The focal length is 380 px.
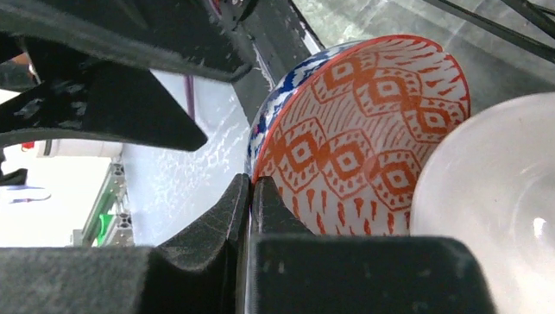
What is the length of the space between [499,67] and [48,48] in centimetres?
24.4

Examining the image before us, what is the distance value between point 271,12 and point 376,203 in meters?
0.280

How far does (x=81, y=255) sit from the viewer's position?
0.111 ft

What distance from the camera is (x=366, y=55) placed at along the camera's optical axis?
0.164 metres

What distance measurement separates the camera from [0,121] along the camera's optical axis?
177 millimetres

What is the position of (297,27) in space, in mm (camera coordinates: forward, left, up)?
(363, -19, 128)

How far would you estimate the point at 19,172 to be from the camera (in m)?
2.490

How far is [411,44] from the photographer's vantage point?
0.547ft

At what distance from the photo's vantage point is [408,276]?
3.3 cm

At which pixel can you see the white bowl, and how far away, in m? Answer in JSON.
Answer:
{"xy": [537, 215], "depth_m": 0.190}

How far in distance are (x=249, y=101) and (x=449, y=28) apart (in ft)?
0.739

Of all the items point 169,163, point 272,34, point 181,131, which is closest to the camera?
point 181,131

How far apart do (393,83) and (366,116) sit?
0.020 m

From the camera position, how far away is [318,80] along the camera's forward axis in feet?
0.521

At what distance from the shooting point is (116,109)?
197mm

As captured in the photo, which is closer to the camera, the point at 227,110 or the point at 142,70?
the point at 142,70

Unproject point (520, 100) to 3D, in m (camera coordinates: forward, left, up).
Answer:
(0.150, -0.098, 0.023)

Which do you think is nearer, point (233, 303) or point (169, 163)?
point (233, 303)
